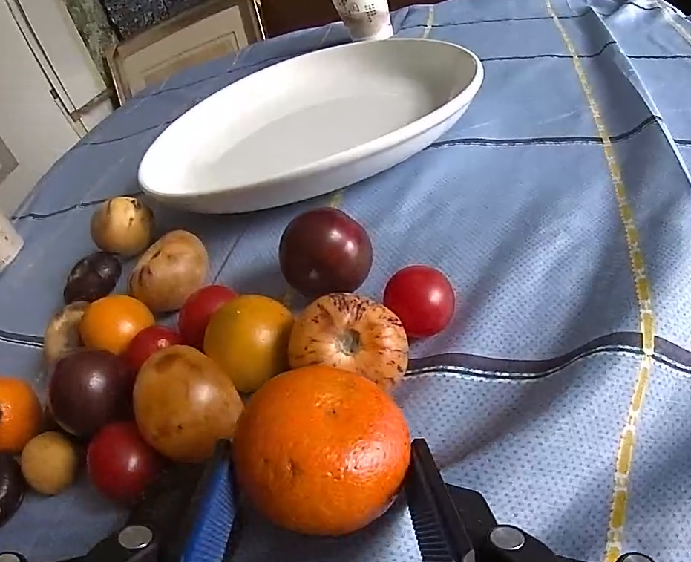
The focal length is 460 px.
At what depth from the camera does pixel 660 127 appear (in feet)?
0.68

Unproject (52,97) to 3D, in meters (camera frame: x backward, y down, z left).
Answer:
(-1.292, -0.689, 1.019)

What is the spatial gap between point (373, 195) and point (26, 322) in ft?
0.90

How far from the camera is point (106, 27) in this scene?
144.2 centimetres

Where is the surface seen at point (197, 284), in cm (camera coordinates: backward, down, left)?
(-22.6, 0.1, 7.5)

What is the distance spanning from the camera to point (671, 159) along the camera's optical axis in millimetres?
190

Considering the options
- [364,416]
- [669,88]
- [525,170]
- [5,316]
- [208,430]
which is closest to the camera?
[364,416]

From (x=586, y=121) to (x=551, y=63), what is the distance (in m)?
0.12

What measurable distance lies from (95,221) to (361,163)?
179mm

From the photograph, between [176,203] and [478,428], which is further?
[176,203]

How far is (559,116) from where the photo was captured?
0.878ft

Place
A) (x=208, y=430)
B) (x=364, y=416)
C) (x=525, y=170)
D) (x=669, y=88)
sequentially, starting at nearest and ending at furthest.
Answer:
(x=364, y=416), (x=208, y=430), (x=525, y=170), (x=669, y=88)

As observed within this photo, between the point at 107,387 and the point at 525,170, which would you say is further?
the point at 525,170

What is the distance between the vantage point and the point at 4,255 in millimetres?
383

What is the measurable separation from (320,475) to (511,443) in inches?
2.55

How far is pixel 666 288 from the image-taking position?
145mm

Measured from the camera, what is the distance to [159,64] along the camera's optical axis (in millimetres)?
1392

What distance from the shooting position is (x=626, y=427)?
4.59 inches

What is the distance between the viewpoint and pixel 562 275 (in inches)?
6.90

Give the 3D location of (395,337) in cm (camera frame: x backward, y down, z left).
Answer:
(-15.0, 1.9, -1.7)

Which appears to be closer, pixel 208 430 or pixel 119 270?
pixel 208 430

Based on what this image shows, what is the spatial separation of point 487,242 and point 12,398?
0.24 metres

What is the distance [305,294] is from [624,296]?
13.2 cm
